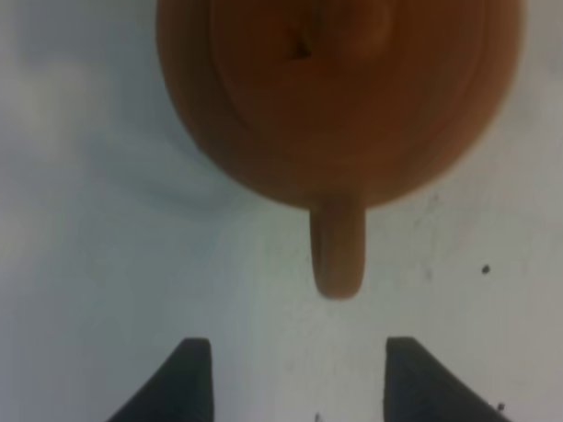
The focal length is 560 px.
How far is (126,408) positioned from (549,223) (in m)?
0.157

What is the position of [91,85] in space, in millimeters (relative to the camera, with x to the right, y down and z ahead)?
(-63, -42, 187)

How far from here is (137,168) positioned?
195 millimetres

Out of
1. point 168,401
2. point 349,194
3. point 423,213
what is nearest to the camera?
point 168,401

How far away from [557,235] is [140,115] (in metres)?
0.148

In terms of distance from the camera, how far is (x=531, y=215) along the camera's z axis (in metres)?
0.191

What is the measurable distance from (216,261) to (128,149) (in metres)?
0.050

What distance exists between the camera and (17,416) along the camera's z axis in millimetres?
231

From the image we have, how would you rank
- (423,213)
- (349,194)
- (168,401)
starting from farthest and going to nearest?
(423,213) → (349,194) → (168,401)

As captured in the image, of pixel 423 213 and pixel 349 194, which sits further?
pixel 423 213

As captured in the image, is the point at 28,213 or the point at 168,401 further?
the point at 28,213

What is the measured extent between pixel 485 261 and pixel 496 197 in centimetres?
2.4

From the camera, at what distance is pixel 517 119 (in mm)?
182

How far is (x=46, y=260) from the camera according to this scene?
0.209 meters

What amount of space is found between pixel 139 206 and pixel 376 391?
4.50 inches

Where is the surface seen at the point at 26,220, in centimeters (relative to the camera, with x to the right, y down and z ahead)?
(-9.2, 0.3, 20.4)

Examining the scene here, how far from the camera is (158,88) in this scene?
0.186 meters

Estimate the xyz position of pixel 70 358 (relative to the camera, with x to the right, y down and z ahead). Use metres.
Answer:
(-0.083, 0.058, 0.221)

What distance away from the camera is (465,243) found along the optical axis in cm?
19.6

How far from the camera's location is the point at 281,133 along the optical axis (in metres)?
0.128

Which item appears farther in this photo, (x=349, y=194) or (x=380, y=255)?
(x=380, y=255)

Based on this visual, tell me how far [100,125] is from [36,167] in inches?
1.13

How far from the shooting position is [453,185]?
0.190 metres
